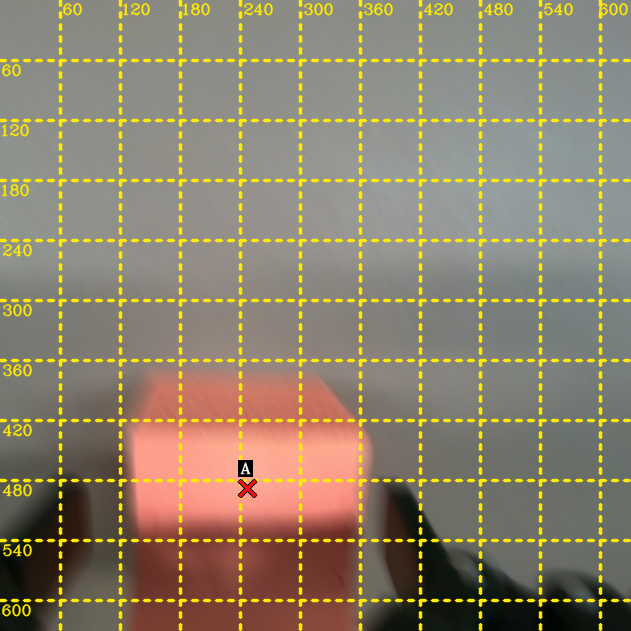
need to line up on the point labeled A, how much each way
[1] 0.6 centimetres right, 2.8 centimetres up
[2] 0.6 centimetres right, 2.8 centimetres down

1

